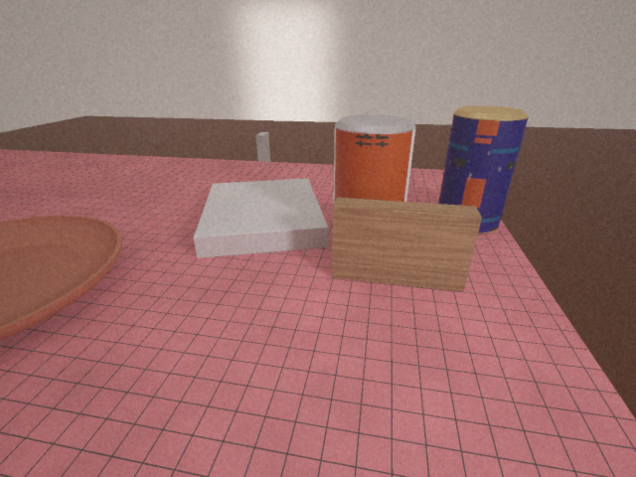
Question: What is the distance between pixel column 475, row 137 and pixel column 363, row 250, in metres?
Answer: 0.157 m

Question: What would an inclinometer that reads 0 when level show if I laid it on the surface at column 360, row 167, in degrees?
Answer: 90°

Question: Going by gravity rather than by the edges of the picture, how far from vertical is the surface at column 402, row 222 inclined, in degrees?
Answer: 0°

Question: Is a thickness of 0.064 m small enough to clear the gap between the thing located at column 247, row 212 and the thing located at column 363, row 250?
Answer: no

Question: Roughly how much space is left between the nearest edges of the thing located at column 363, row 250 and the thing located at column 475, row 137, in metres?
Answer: 0.085 m

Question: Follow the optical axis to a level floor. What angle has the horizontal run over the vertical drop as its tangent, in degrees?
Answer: 62°

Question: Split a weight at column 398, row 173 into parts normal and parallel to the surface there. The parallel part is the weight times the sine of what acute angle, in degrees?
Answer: 90°

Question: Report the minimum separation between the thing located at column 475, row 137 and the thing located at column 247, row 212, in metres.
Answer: 0.131 m

